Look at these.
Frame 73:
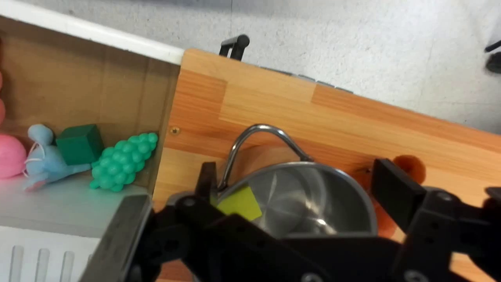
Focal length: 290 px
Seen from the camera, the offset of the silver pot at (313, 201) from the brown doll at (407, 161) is 70 mm to the left, 30 mm down and 4 mm forward.
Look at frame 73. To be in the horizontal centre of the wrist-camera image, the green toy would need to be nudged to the right.
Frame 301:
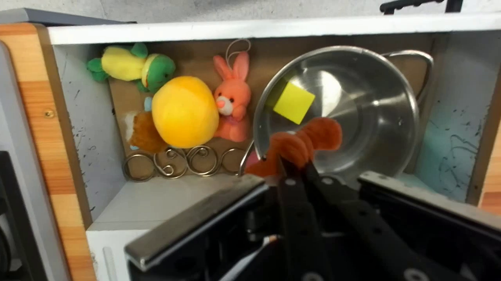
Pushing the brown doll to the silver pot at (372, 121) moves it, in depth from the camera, farther
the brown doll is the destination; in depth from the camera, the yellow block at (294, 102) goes closer
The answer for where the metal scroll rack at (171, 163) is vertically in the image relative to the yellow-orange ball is down.
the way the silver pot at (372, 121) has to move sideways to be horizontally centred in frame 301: left.
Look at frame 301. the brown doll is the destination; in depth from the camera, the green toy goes closer
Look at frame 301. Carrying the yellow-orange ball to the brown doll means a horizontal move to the right in the frame.
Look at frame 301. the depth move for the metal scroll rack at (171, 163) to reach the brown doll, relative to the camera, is closer
